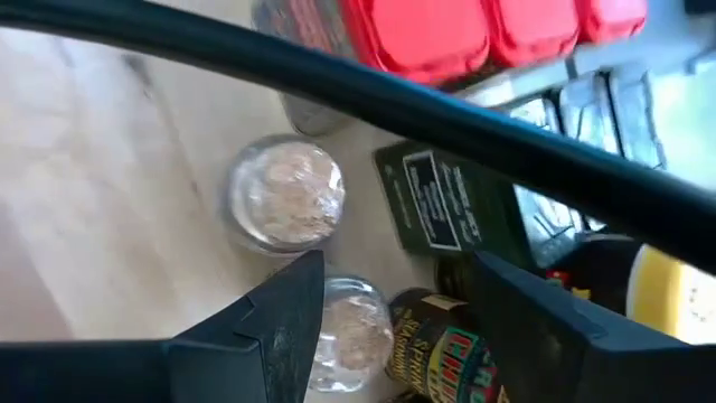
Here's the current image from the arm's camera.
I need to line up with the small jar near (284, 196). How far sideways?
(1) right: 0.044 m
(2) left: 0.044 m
2
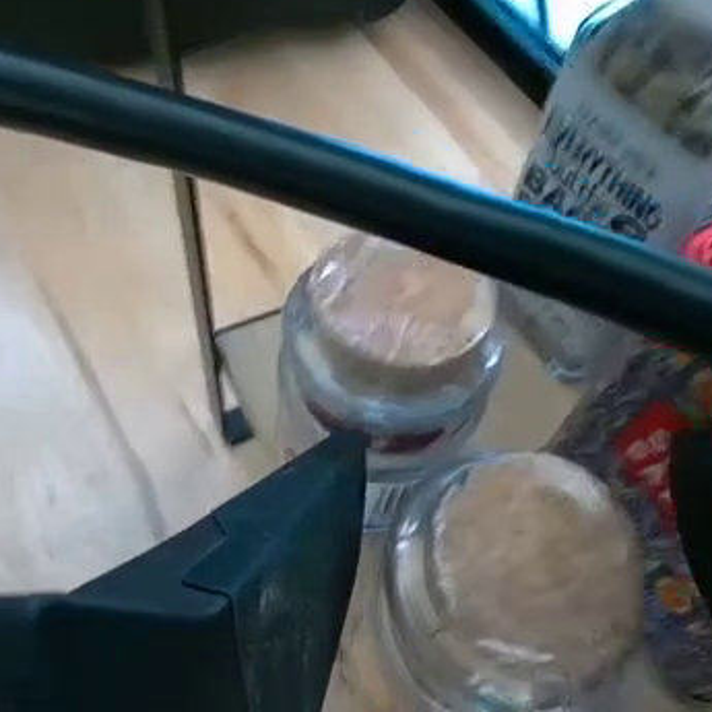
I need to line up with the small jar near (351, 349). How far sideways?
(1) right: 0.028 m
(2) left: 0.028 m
2
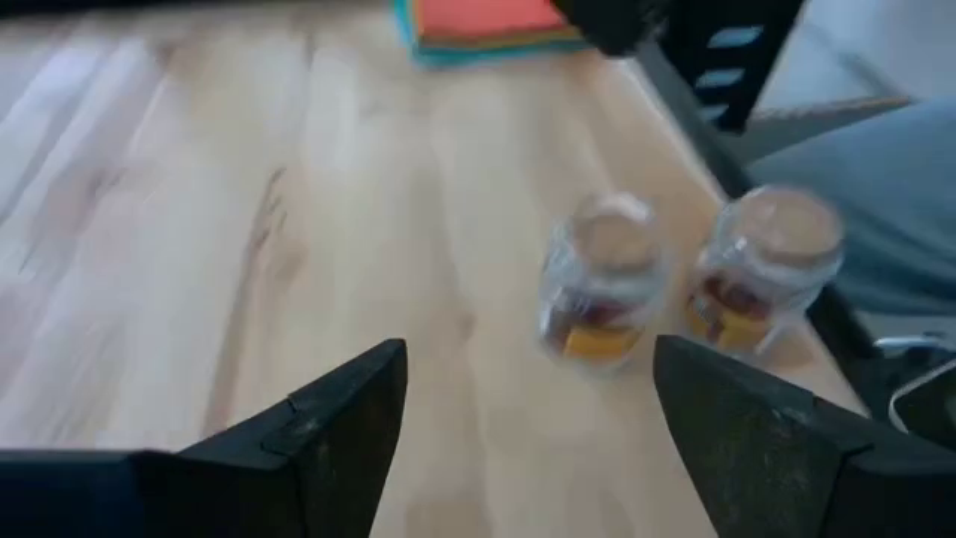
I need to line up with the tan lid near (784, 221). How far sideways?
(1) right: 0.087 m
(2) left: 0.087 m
1
